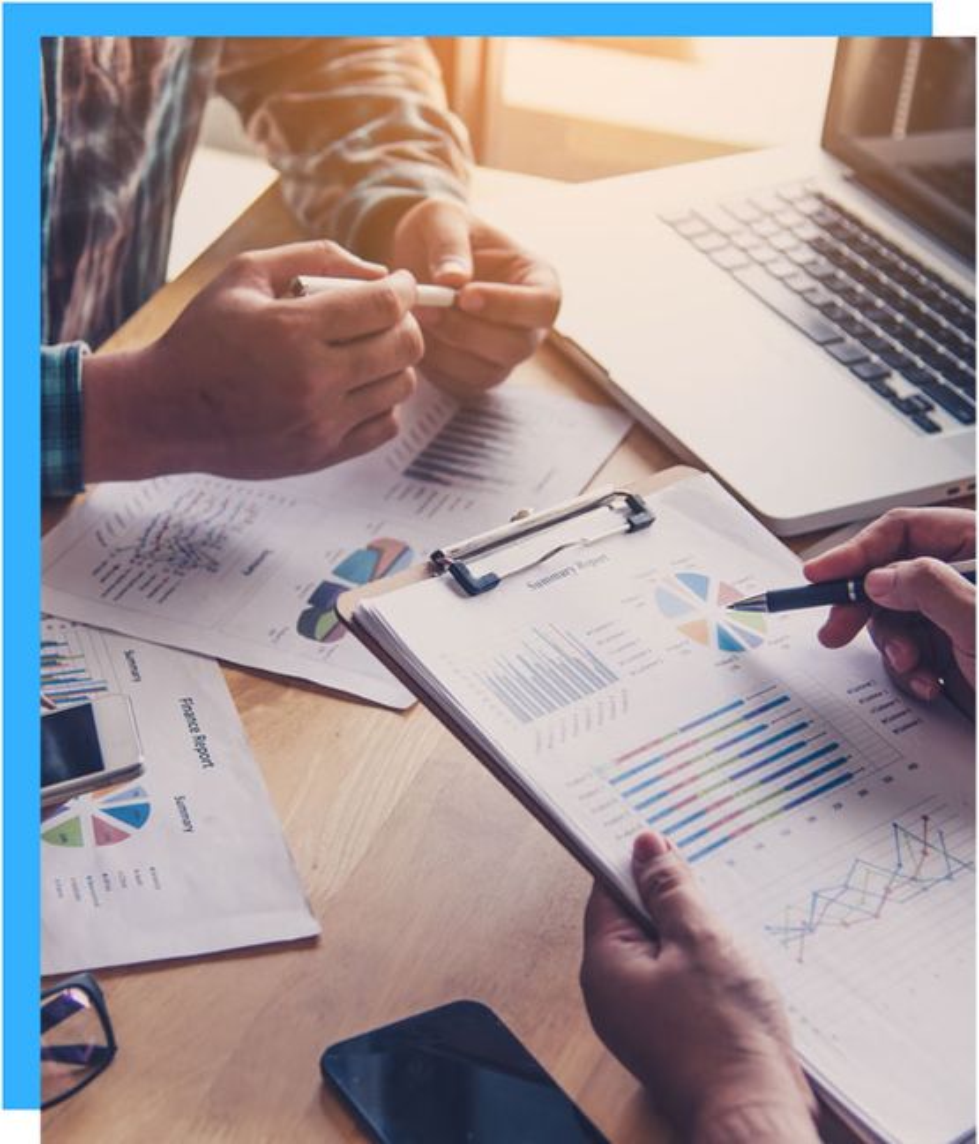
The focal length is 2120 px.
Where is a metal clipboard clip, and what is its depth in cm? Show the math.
Location: (535, 526)
Edge pixels: (438, 571), (644, 502)
Size in pixels = √((644 − 438)² + (571 − 502)²) = 217 px
Physical size ≈ 11.4 cm
Distance = focal length × physical size / size in pixels = 2120 × 11.4 / 217 = 111.4 cm
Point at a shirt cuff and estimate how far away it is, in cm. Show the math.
Location: (60, 419)
Edge pixels: (60, 495), (62, 345)
Size in pixels = √((62 − 60)² + (495 − 345)²) = 150 px
Physical size ≈ 8.8 cm
Distance = focal length × physical size / size in pixels = 2120 × 8.8 / 150 = 124.4 cm
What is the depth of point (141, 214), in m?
1.639
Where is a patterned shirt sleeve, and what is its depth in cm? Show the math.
Location: (348, 127)
Edge pixels: (224, 45), (463, 200)
Size in pixels = √((463 − 224)² + (200 − 45)²) = 285 px
Physical size ≈ 21.3 cm
Distance = focal length × physical size / size in pixels = 2120 × 21.3 / 285 = 158.4 cm
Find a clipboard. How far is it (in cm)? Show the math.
Location: (459, 574)
Edge pixels: (501, 782), (523, 514)
Size in pixels = √((523 − 501)² + (782 − 514)²) = 269 px
Physical size ≈ 14.0 cm
Distance = focal length × physical size / size in pixels = 2120 × 14.0 / 269 = 110.3 cm
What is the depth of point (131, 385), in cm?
125.3
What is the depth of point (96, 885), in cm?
102.0
